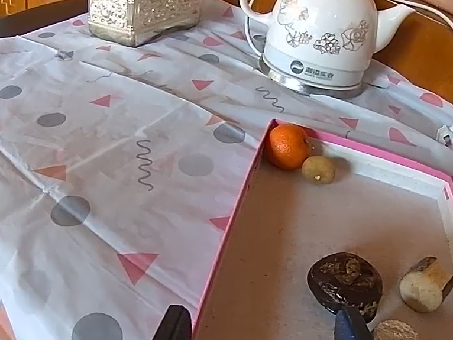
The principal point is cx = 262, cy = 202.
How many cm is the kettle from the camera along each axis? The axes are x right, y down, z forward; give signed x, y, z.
7.6, -23.2, 38.7
